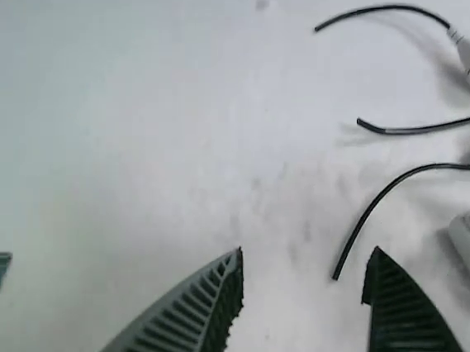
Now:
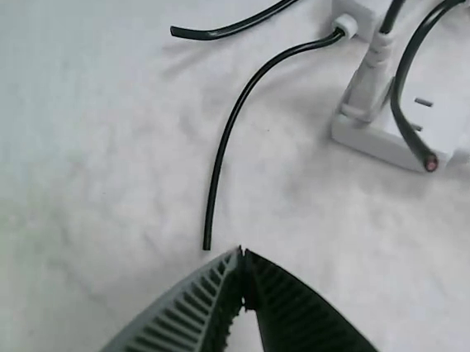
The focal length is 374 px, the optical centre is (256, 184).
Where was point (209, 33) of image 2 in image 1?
[382, 129]
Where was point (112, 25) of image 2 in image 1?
[311, 95]
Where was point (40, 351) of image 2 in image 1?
hidden
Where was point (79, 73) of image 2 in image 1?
[277, 118]
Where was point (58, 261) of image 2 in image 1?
[224, 242]
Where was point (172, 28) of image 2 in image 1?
[358, 119]
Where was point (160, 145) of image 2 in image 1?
[320, 191]
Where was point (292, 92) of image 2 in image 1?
[429, 194]
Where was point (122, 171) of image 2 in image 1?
[287, 199]
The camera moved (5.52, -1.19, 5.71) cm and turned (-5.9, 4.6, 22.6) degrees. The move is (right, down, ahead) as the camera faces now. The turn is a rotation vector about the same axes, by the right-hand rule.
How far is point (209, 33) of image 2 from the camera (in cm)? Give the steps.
In image 1: (382, 129)
Lens distortion: small
Corrected for the turn = (382, 129) rotated by (5.9, -4.6, -22.6) degrees = (315, 52)
Shift in x = 315 − 209 = 106 px
Pixels from centre = 315 − 256 = 59 px
Depth = (focal length × move right − pixels from centre × move ahead) / shift = (374 × 5.52 − 59 × 5.71) / 106 = (2064.48 − 336.89) / 106 = 1727.59 / 106 = 16.3 cm
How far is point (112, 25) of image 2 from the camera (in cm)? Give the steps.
In image 1: (311, 95)
Lens distortion: small
Corrected for the turn = (311, 95) rotated by (5.9, -4.6, -22.6) degrees = (236, 46)
Shift in x = 236 − 112 = 124 px
Pixels from centre = 236 − 256 = -20 px
Depth = (focal length × move right − pixels from centre × move ahead) / shift = (374 × 5.52 − (-20) × 5.71) / 124 = (2064.48 − (-114.2)) / 124 = 2178.68 / 124 = 17.6 cm
